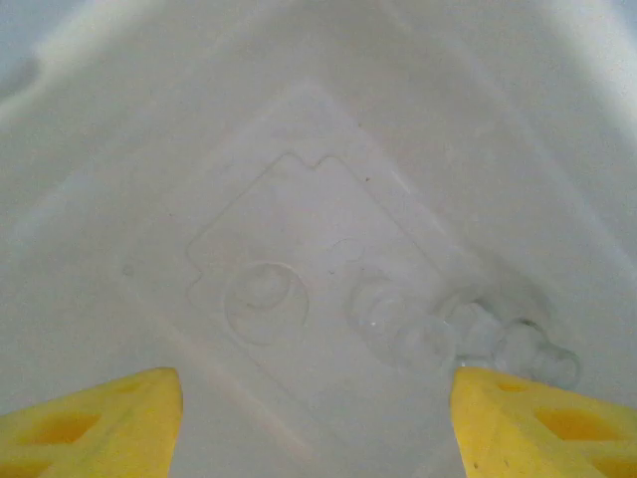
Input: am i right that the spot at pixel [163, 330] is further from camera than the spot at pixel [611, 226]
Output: yes
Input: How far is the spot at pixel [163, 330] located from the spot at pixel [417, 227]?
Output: 185mm or so.
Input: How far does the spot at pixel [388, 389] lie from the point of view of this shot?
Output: That's 283mm.
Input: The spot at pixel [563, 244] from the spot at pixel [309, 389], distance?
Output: The distance is about 184mm.
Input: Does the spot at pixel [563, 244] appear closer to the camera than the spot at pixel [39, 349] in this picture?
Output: yes
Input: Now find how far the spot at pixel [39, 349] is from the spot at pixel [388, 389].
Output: Straight line: 236mm.
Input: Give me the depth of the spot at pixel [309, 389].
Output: The depth is 273mm.
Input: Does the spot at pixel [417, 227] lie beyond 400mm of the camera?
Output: no
